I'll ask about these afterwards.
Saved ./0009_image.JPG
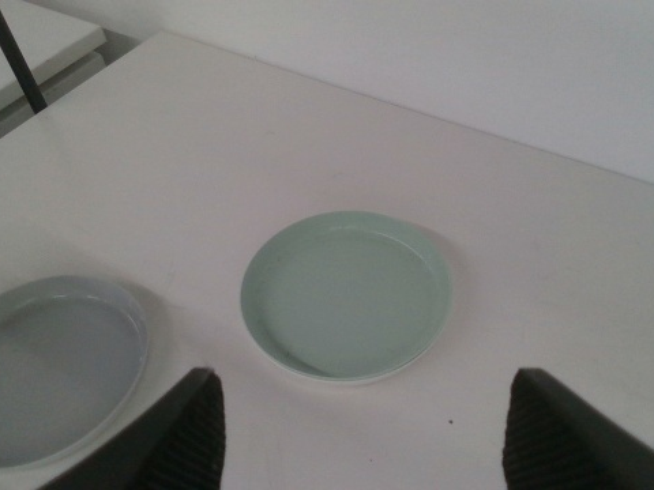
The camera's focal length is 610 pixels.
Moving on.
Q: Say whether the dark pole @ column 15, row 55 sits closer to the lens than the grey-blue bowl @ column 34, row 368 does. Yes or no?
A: No
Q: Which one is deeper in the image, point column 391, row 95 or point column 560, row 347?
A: Point column 391, row 95
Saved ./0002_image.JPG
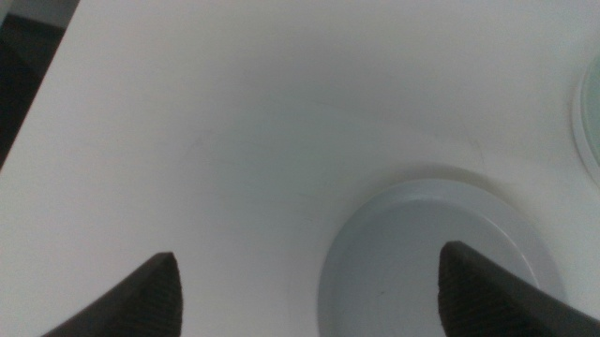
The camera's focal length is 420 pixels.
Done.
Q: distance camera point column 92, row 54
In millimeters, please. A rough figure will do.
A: 317 mm
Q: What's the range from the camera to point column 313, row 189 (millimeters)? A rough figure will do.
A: 313 mm
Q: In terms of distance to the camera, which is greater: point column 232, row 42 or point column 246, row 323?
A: Point column 232, row 42
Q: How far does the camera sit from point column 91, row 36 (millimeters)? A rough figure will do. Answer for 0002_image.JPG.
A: 321 mm
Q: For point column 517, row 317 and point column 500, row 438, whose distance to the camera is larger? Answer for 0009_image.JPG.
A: Point column 517, row 317
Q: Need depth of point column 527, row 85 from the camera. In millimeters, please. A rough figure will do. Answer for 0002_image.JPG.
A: 366 mm
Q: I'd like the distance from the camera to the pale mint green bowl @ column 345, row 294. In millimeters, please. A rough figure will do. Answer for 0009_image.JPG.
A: 550 mm
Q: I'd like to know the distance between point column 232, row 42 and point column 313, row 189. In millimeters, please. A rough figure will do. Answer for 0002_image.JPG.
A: 134 mm
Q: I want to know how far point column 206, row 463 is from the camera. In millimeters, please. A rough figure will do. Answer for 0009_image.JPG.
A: 104 mm
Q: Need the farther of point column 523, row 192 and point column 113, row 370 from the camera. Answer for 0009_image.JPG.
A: Point column 523, row 192
